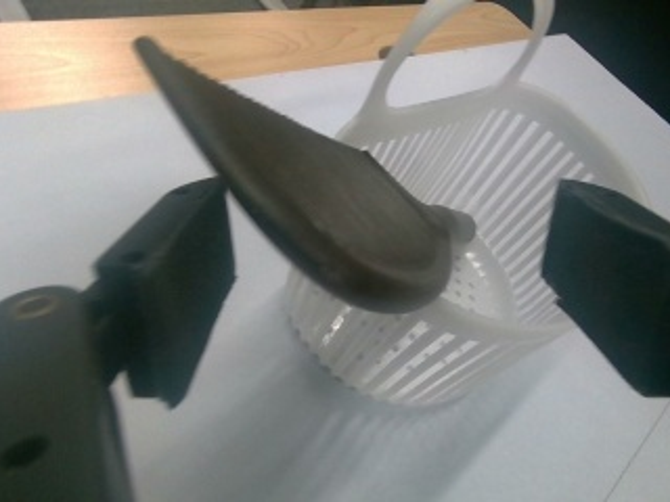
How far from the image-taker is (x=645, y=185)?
37.2 cm

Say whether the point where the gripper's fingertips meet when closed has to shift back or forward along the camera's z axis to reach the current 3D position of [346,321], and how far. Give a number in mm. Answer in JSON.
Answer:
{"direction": "forward", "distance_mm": 48}

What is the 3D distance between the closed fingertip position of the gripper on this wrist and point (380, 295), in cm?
4.0

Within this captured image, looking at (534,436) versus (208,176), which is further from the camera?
(208,176)

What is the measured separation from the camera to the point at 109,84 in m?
0.28

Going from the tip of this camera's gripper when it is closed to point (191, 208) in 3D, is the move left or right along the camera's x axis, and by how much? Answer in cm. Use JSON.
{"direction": "left", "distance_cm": 3.9}

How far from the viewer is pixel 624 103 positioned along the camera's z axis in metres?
0.46

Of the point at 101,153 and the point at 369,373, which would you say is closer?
the point at 369,373

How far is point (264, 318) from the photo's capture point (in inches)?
7.96

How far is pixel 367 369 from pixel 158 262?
11.1 cm

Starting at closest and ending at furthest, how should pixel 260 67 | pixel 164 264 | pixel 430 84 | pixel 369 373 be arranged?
pixel 164 264 < pixel 369 373 < pixel 260 67 < pixel 430 84

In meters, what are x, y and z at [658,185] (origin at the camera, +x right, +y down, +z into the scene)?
(0.284, -0.058, 0.380)

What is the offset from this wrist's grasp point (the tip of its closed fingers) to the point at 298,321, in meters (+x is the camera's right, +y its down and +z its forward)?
(-0.026, 0.033, 0.081)

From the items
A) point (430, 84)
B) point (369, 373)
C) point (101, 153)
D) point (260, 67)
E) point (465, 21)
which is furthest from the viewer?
point (465, 21)

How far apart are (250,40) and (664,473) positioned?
0.38m

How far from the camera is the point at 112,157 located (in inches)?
8.96

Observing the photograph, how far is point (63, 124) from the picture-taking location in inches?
9.07

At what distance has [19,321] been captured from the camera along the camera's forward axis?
6.9 centimetres

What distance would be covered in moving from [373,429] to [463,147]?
0.13 meters

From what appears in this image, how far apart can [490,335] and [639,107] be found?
47.4 cm

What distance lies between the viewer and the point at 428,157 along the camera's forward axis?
0.646 ft

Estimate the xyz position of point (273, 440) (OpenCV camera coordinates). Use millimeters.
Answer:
(-23, 72, 174)

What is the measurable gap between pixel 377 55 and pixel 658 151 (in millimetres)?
284

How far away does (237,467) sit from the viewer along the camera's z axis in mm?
166

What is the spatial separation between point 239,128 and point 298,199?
0.01 meters

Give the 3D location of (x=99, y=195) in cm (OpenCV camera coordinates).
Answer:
(-10.7, -2.5, 21.3)
